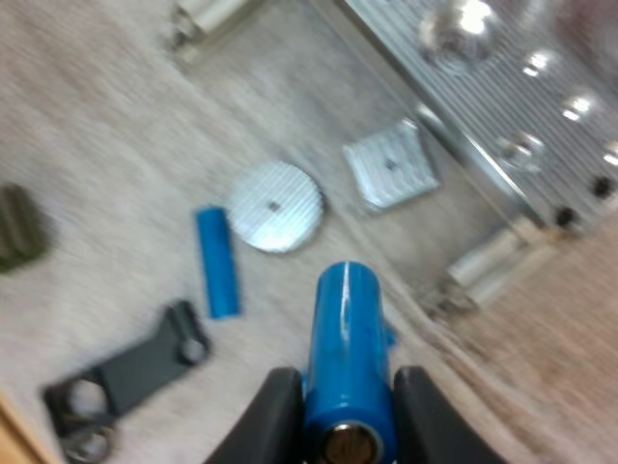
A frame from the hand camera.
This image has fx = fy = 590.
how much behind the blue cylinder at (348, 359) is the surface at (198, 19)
Roughly 23.4 centimeters.
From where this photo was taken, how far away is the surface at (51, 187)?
Roughly 35.7 centimeters.
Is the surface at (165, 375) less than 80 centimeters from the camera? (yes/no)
Yes.
